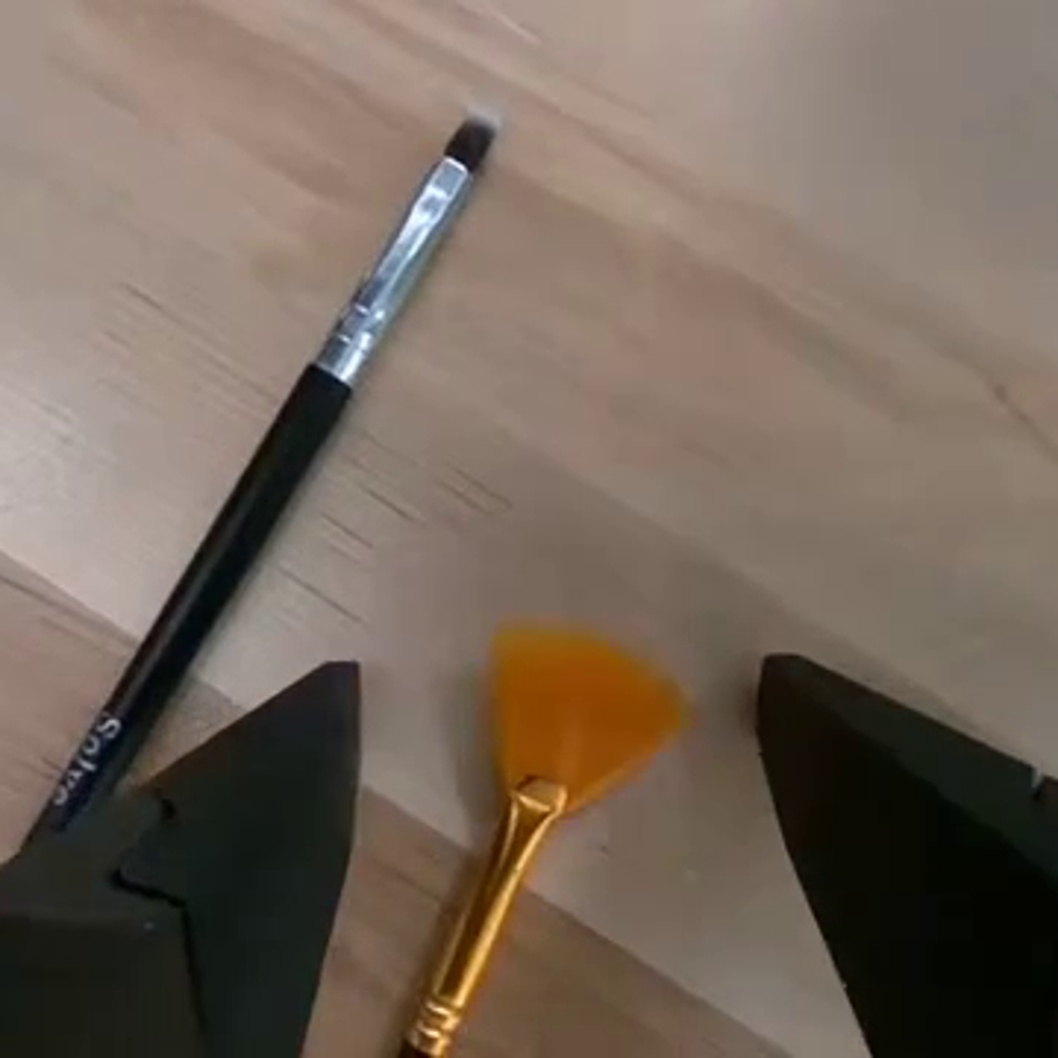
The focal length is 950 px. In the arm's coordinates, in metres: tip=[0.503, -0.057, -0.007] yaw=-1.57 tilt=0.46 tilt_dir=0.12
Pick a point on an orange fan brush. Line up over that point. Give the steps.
Orange fan brush: pixel (539, 771)
Where the gripper would land: (578, 691)
Gap right in the picture ≈ -0.004 m
Gap up in the picture ≈ -0.008 m
Picture right, in the arm's axes = (cos(yaw), sin(yaw)) = (cos(-1.57), sin(-1.57)) = (0.001, -1.000)
Picture up, in the arm's axes = (-sin(yaw), cos(yaw)) = (1.000, 0.001)
Move = gap right · picture right + gap up · picture up = -0.004 · (0.001, -1.000) + (-0.008) · (1.000, 0.001) = (-0.008, 0.004) m
Target = tip + move = (0.503, -0.057) + (-0.008, 0.004) = (0.495, -0.053) m
Distance to move = √((-0.008)² + 0.004²) = 0.009 m
Lined up before the move (within 0.02 m)? 0.009 < 0.02, so yes
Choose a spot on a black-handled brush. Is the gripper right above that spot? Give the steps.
Black-handled brush: pixel (248, 504)
Where the gripper would land: (578, 691)
Gap right in the picture ≈ -0.035 m
Gap up in the picture ≈ 0.020 m
Picture right, in the arm's axes = (cos(yaw), sin(yaw)) = (cos(-1.57), sin(-1.57)) = (0.001, -1.000)
Picture up, in the arm's axes = (-sin(yaw), cos(yaw)) = (1.000, 0.001)
Move = gap right · picture right + gap up · picture up = -0.035 · (0.001, -1.000) + 0.020 · (1.000, 0.001) = (0.020, 0.035) m
Target = tip + move = (0.503, -0.057) + (0.020, 0.035) = (0.523, -0.022) m
Distance to move = √(0.020² + 0.035²) = 0.040 m
Lined up (within 0.02 m)? 0.040 ≥ 0.02, so no
